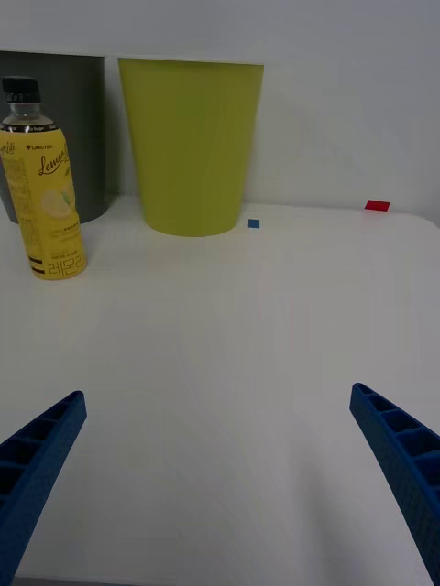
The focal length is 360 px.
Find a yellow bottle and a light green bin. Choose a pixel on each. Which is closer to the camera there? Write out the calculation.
Yellow bottle: at (36, 159), depth: about 34.9 cm
Light green bin: at (192, 141), depth: about 46.0 cm
Comparison: 34.9 < 46.0
Closer: yellow bottle
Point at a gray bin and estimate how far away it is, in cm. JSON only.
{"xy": [72, 92], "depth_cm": 45.9}
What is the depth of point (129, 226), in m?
0.568
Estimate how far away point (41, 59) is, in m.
0.414
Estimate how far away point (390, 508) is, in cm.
22.5
